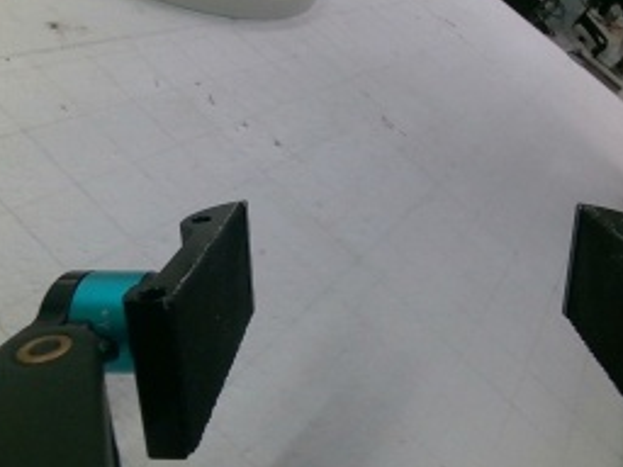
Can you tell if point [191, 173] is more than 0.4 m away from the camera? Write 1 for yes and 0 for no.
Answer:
0
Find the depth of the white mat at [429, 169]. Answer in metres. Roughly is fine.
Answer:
0.25 m.
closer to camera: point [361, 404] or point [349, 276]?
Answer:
Point [361, 404].
